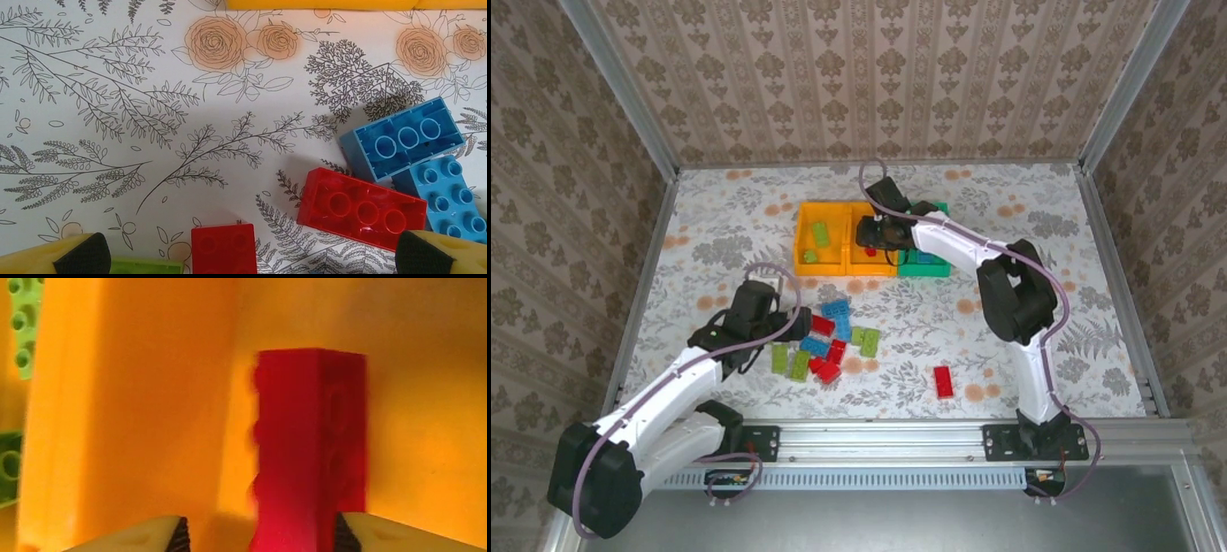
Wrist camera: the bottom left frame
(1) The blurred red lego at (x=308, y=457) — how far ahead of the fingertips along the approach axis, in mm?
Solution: Approximately 21 millimeters.
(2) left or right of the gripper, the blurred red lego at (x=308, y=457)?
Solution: It's right for the blurred red lego at (x=308, y=457).
